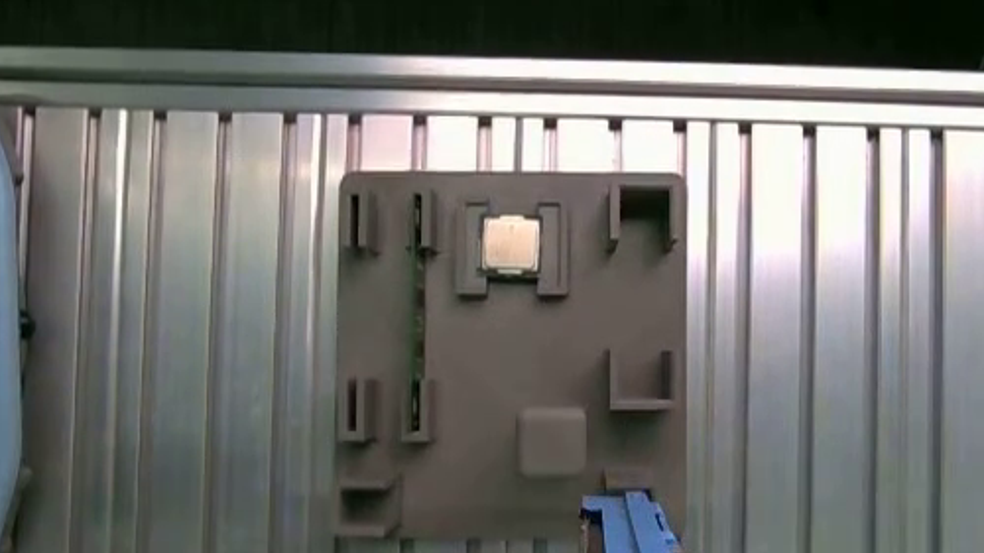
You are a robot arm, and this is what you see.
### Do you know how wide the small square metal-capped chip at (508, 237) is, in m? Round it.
Looks like 0.03 m.

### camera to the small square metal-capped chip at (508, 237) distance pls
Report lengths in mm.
The camera is 449 mm from the small square metal-capped chip at (508, 237).

